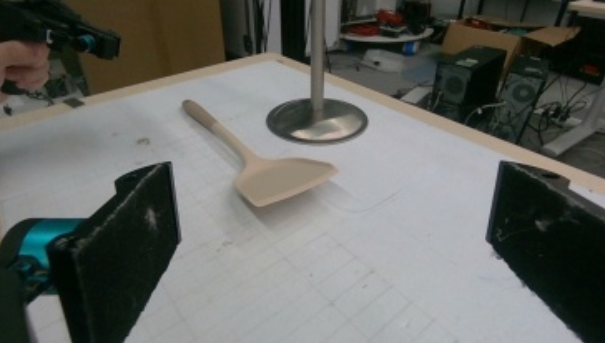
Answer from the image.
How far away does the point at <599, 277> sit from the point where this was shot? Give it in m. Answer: 0.06 metres
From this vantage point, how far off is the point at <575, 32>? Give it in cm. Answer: 234 centimetres
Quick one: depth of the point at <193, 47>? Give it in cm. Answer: 204 centimetres
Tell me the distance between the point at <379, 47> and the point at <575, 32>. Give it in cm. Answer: 136 centimetres
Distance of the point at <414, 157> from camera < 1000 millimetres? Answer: yep
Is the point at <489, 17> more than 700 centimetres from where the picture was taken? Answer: nope
